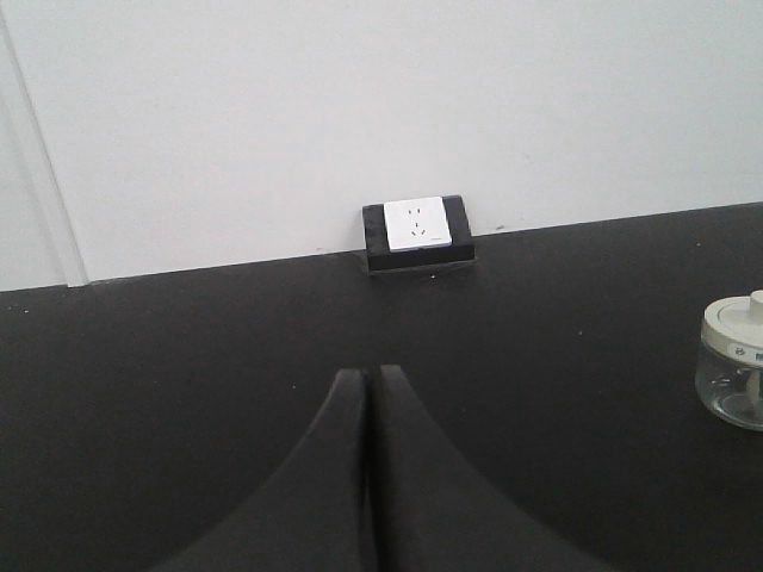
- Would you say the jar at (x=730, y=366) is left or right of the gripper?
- right
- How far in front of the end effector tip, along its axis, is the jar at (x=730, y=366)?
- 260 mm
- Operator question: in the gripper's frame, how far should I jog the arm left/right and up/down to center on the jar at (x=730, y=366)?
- 264 mm to the right, 155 mm down
